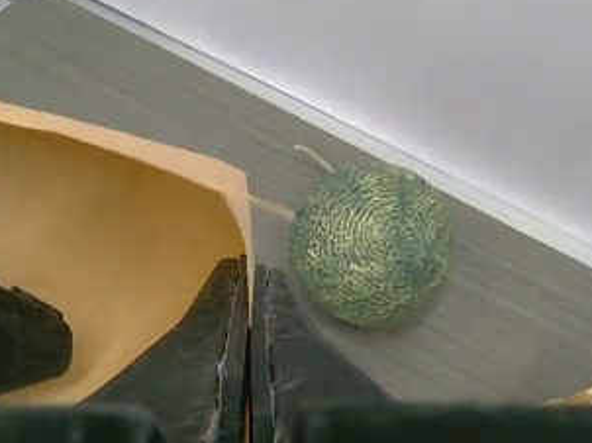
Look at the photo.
<question>Someone wants to drag the green textured ball to the paper at column 110, row 222. Do they drag it right or left in the picture?</question>
<answer>left</answer>
<question>Benchmarked against the green textured ball, is the paper at column 110, row 222 farther or closer from the viewer's standpoint?</question>
<answer>closer</answer>
<question>Is the width of the green textured ball over 20 cm?</question>
<answer>No.</answer>
